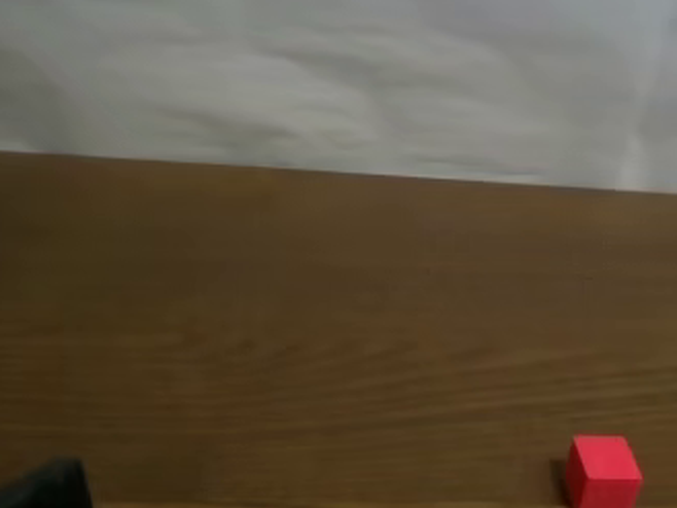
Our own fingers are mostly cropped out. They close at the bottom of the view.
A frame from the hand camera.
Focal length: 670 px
- whats the distance gripper tips -> the red cube at (603, 474)
Give it in centimetres.
- roughly 24 cm
